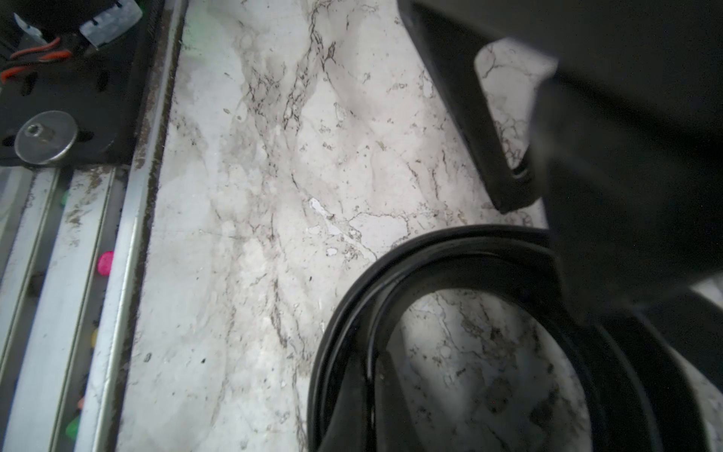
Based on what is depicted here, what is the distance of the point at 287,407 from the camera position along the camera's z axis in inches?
4.41

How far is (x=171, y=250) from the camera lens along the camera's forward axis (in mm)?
132

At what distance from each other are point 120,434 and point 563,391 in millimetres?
196

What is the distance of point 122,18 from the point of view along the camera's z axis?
149 mm

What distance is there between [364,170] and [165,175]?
11.3 centimetres

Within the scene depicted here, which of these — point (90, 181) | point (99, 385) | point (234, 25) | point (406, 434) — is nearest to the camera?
point (406, 434)

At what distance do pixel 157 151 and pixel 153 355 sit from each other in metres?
0.103

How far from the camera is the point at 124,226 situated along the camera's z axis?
0.430 feet

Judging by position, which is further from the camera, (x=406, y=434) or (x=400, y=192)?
(x=400, y=192)

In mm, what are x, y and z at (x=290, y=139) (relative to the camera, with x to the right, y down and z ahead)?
(-44, -47, 151)

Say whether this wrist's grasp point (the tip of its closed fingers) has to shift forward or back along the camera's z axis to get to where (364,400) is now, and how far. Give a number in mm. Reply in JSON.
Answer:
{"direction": "back", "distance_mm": 22}

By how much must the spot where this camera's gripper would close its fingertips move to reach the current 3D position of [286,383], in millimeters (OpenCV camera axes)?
(-35, 17, 20)

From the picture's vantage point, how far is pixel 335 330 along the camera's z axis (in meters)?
0.108

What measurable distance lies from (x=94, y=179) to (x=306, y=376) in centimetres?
15.1

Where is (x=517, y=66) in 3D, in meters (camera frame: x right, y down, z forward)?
(0.104, -0.099, 0.170)

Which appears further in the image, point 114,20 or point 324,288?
point 114,20

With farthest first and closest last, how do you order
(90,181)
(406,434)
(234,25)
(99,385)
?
(234,25) → (90,181) → (99,385) → (406,434)

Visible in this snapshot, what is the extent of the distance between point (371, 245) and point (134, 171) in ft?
0.449

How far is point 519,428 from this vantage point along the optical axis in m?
0.111

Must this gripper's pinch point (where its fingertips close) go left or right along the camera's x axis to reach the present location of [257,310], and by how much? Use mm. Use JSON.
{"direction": "left", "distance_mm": 52}

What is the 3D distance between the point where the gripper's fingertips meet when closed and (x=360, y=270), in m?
0.045

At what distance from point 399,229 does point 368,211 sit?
0.76 inches

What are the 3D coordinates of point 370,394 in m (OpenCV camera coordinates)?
(0.002, 0.050, 0.080)

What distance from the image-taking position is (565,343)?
115 mm

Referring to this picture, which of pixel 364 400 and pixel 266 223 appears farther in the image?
pixel 266 223

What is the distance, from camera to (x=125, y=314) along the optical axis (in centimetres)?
12.1

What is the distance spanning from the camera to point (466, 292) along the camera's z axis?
127 millimetres
